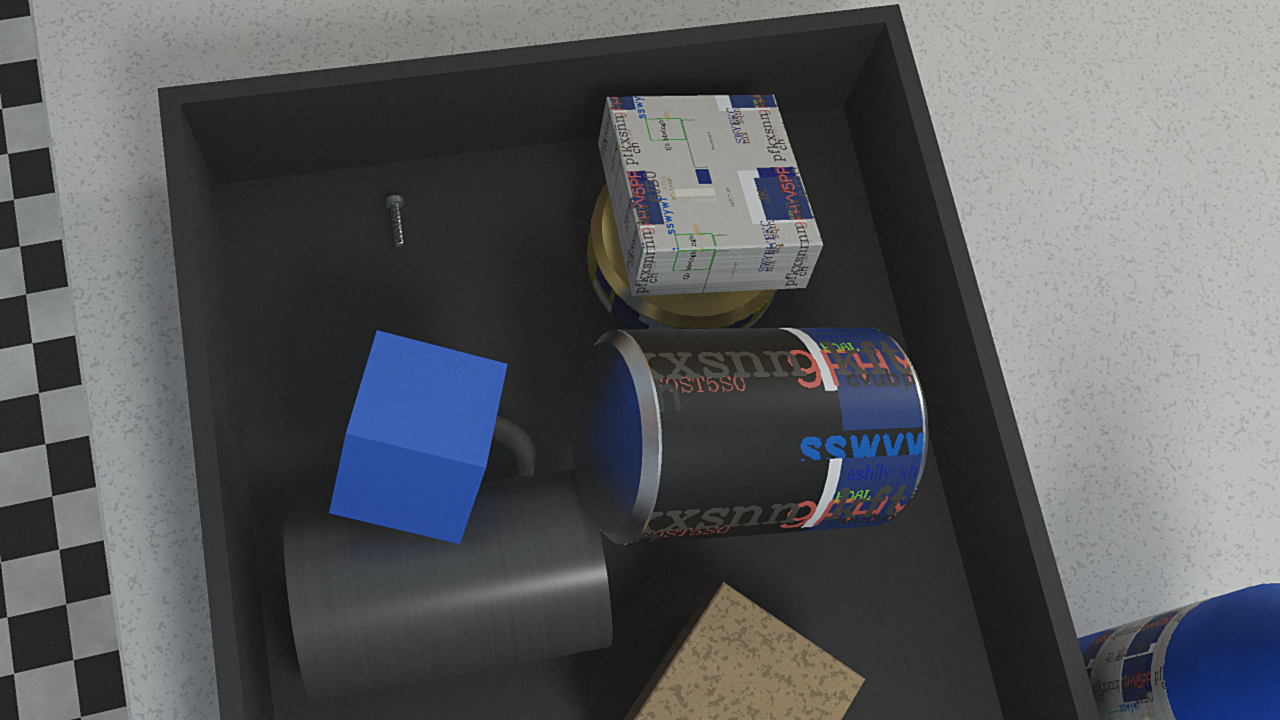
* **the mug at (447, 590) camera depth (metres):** 0.485
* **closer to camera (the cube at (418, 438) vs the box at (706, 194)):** cube
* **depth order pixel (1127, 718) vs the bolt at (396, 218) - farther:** bolt at (396, 218)
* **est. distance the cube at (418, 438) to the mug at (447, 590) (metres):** 0.062
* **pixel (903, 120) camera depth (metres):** 0.569
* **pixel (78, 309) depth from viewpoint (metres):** 0.575
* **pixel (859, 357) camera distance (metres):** 0.485
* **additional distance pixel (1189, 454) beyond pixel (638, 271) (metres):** 0.087
